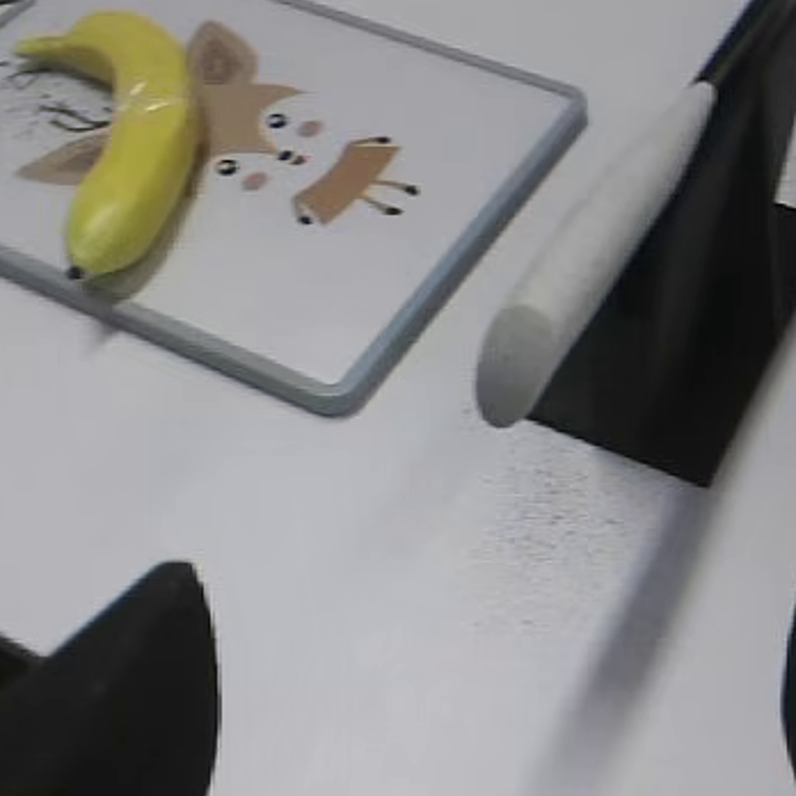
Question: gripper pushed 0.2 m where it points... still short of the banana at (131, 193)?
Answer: yes

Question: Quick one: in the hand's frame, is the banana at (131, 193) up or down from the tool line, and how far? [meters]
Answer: Down: 0.034 m.

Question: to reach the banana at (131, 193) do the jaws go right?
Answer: no

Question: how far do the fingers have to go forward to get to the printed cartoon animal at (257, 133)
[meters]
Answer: Approx. 0.430 m.

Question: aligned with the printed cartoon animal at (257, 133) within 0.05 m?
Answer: no

